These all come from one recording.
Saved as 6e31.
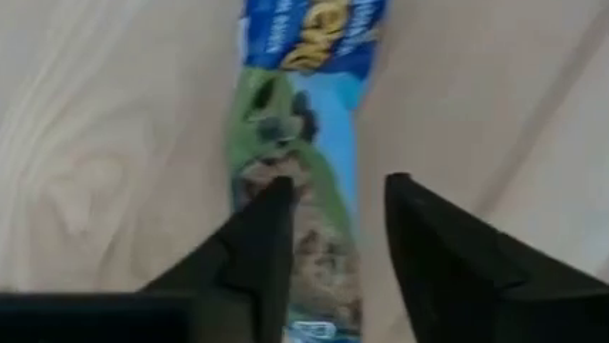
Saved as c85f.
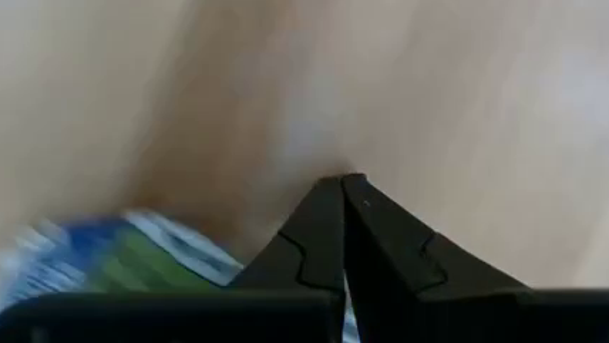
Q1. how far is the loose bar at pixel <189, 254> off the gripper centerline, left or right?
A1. Close to 3.1 cm left.

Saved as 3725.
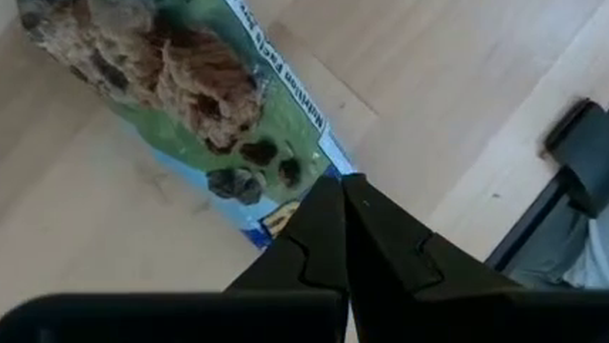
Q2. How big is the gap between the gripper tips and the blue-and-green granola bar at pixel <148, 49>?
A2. The fingertips are 5.4 cm from the blue-and-green granola bar at pixel <148, 49>.

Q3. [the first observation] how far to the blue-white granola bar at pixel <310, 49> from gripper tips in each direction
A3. Travel 0.6 cm left, 3.2 cm up and 0.9 cm forward.

